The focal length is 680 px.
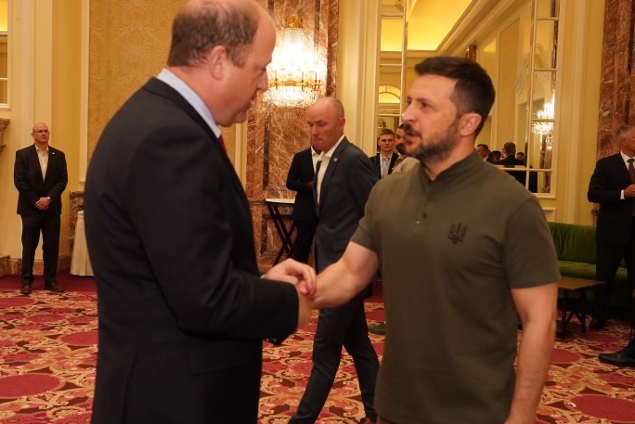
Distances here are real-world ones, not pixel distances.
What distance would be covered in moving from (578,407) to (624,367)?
118 centimetres

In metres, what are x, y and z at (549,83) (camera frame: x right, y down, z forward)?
(2.78, -1.54, 8.21)

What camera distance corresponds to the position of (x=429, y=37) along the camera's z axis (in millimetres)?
8367

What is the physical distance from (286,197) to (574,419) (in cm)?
462

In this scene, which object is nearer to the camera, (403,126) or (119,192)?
(119,192)

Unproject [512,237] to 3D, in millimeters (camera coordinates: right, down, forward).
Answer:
(469, 60, 1648)

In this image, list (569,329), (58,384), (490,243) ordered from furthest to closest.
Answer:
(569,329) → (58,384) → (490,243)

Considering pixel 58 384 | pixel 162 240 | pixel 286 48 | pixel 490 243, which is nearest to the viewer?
pixel 162 240

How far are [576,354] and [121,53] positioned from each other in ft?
20.8

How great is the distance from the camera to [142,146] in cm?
132

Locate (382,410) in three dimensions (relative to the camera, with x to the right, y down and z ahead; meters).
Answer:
(0.17, 0.53, 1.83)

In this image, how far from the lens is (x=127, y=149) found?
4.39 ft

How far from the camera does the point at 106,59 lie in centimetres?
860

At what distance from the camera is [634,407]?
4.19 m

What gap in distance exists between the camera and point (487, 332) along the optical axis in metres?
1.71

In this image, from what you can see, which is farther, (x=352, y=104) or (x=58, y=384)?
(x=352, y=104)

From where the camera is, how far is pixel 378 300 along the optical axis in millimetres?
7162

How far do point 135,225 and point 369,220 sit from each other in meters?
0.80

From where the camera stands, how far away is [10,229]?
794cm

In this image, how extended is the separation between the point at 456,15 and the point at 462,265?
24.0 ft

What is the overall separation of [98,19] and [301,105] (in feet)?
9.45

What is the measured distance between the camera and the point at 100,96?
28.3 feet

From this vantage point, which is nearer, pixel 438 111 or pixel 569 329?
pixel 438 111
